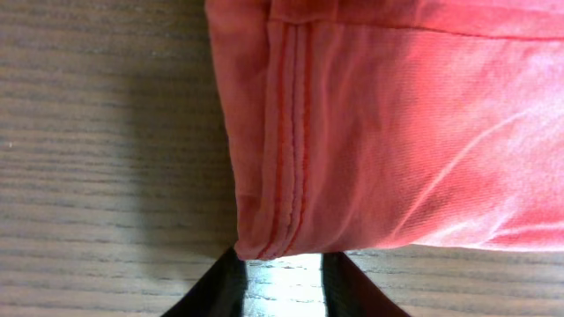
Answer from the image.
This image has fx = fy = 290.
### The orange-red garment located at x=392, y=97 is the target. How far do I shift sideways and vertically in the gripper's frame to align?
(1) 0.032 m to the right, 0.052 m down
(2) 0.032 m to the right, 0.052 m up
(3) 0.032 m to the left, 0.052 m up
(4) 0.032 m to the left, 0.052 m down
2

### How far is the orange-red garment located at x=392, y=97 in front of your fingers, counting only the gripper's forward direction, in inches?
0.4 in.

